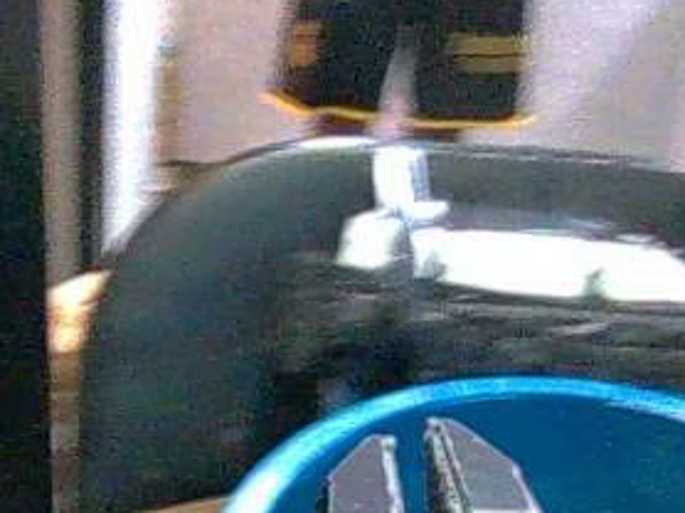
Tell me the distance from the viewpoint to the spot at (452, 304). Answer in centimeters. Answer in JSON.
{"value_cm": 46.0}

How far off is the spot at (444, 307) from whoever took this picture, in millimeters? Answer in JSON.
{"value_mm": 459}

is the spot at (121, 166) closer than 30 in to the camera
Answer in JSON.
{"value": false}

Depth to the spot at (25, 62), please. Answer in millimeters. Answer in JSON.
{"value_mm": 369}

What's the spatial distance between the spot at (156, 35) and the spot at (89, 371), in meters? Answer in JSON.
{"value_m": 0.788}

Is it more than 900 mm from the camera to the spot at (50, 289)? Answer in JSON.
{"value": false}

